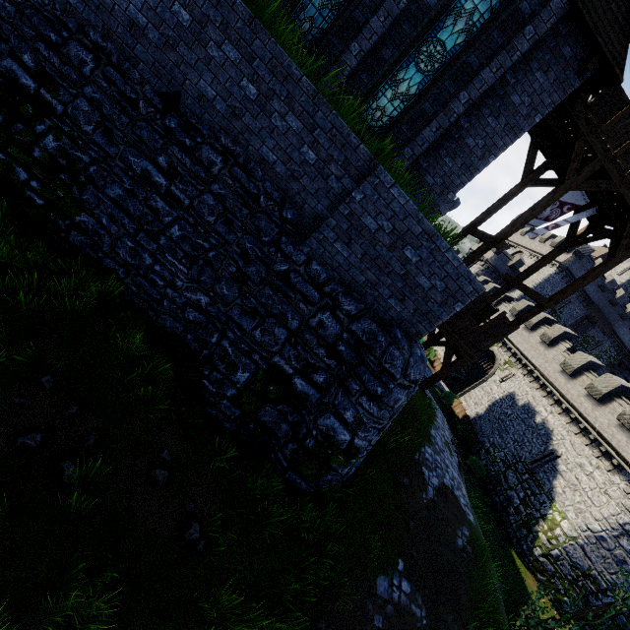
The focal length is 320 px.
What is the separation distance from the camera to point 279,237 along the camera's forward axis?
6609mm

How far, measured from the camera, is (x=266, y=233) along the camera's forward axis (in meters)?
6.52

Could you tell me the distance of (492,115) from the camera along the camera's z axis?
928 cm

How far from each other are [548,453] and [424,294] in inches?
929

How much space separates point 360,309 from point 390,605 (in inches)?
276

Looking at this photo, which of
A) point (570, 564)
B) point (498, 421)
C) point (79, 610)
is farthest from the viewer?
point (498, 421)

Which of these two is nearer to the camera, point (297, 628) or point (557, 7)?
point (297, 628)

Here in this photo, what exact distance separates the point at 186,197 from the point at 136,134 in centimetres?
138

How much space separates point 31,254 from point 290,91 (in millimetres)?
5553

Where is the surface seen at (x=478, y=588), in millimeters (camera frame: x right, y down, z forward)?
(4821, 8035, 9266)

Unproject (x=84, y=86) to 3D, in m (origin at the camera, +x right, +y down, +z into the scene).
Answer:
(-4.23, -4.19, 5.77)

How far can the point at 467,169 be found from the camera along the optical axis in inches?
390

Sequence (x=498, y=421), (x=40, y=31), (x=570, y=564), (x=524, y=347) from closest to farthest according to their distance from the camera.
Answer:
(x=40, y=31), (x=570, y=564), (x=498, y=421), (x=524, y=347)

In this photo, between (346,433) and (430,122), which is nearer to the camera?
(346,433)

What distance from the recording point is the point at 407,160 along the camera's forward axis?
9.58 m

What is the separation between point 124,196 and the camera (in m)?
6.27

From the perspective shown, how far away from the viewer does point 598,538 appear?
59.2 feet

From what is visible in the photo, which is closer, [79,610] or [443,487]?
[79,610]

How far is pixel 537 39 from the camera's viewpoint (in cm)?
849

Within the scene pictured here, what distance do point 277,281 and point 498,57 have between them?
8515 mm

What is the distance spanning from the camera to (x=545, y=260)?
609 inches

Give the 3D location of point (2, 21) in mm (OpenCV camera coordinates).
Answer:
(-5411, -5087, 5453)

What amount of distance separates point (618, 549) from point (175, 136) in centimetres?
2799
